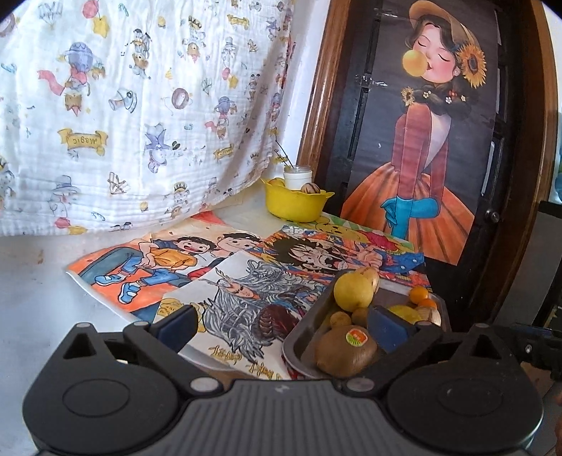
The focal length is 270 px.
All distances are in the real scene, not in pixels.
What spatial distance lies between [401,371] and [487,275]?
3.977 ft

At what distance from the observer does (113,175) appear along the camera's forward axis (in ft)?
0.974

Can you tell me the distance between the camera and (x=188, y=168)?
0.432 m

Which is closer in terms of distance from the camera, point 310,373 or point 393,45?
point 310,373

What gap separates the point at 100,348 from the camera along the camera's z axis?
65 millimetres

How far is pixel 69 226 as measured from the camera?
258 millimetres

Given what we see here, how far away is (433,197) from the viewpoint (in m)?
0.987

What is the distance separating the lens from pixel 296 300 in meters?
0.345

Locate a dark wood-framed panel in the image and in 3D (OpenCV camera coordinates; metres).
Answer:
[323,102], at (0.145, -0.431, 0.830)

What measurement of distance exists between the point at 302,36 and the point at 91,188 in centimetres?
86.5

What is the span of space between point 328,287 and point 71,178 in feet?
1.254

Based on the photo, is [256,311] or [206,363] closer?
[206,363]

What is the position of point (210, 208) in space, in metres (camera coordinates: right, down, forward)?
(-0.160, -0.044, 0.589)

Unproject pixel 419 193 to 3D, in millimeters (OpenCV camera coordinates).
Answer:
(580, -151, 1001)

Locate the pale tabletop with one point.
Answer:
[33,299]

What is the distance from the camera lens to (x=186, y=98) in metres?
0.367

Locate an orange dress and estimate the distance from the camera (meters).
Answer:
(420, 138), 0.951 meters

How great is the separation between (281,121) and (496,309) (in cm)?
106.7

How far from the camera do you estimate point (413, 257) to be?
0.598m

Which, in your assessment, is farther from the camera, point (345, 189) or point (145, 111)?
point (345, 189)
